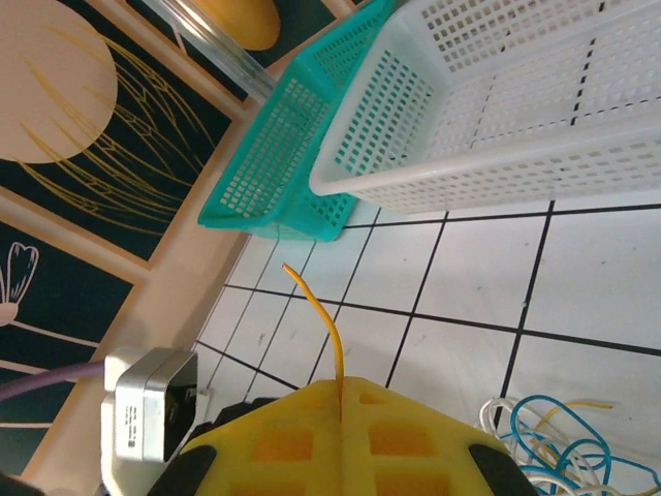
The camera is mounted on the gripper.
Do you think the point at 310,224 or the point at 446,220 is closer to the camera? -> the point at 446,220
By how much does the camera's distance to the point at 458,391 exceed its distance to the point at 355,395? Round it. -> 22 centimeters
Camera distance of the point at 31,179? Round it. -> 59 centimeters
Camera-to-point at 346,307 range? Round it. -> 44 centimeters
Are the camera and the point at 148,398 more than 9.1 centimeters apart? -> yes
